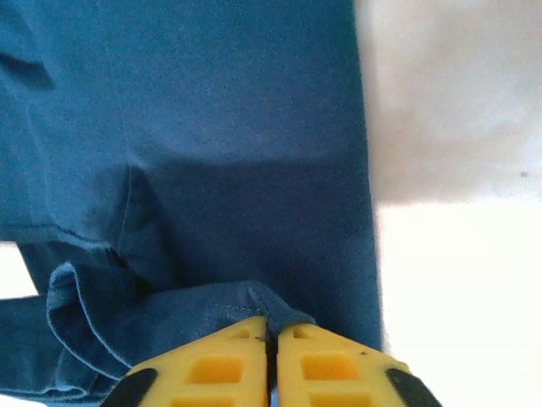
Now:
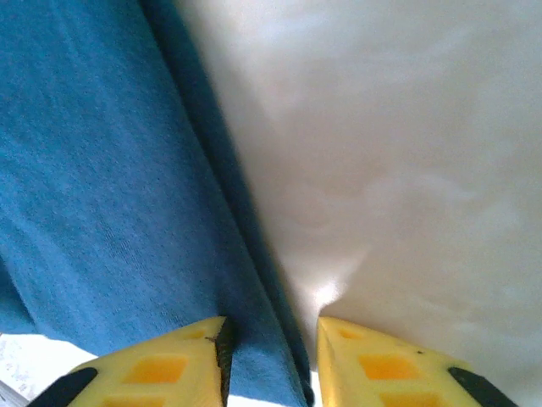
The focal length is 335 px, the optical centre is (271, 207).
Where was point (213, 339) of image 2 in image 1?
on the gripper
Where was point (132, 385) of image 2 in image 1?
on the gripper
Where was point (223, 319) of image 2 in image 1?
on the gripper
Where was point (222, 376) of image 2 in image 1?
on the gripper
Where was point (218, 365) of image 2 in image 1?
on the gripper
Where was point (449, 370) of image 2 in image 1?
on the gripper
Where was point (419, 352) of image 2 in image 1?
on the gripper
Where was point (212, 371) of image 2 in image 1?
on the gripper
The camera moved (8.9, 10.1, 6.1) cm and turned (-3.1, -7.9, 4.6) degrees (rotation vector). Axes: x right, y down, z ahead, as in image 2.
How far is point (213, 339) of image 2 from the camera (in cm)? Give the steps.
Match in image 1: it moves with the camera, so can't triangulate
Depth by eye ≈ 7.6 cm
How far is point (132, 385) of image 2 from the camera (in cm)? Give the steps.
Match in image 1: it moves with the camera, so can't triangulate
Depth by eye ≈ 6.0 cm
